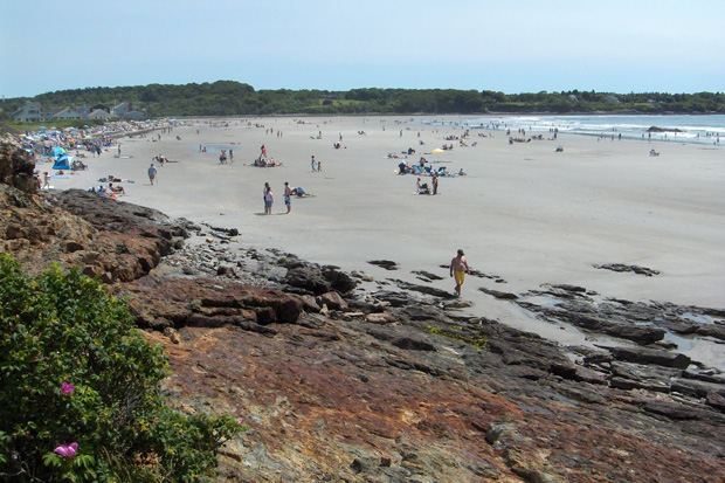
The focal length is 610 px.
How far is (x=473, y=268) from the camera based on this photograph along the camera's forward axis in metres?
17.7

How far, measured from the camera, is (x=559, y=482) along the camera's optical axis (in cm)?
678

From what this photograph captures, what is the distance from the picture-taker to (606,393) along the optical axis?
33.3 ft

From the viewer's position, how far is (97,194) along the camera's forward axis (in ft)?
77.0

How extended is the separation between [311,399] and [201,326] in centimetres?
295

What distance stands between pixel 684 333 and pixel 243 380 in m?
9.95

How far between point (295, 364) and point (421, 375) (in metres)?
2.12

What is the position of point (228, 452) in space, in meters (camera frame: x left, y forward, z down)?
(1.30, 5.96, 2.05)

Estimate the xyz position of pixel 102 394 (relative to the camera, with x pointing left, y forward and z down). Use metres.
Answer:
(2.09, 4.93, 1.23)

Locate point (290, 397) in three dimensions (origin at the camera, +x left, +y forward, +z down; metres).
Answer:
(0.91, 7.77, 1.97)

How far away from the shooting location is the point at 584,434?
26.4 ft

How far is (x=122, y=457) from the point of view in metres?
4.84

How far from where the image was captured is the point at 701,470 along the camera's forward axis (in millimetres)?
7465

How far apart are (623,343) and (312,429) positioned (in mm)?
8127

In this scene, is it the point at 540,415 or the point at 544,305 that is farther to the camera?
the point at 544,305

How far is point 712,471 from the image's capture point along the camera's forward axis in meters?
7.46

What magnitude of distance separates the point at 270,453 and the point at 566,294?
11.1 metres

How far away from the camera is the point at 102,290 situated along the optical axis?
5.52 m

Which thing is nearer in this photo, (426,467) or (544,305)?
(426,467)

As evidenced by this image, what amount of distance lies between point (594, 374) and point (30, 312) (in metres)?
9.32

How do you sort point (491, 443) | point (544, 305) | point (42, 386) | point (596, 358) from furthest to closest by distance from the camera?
point (544, 305), point (596, 358), point (491, 443), point (42, 386)

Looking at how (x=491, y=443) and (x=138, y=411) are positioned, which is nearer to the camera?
(x=138, y=411)

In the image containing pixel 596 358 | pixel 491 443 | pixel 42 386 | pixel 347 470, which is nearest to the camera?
pixel 42 386
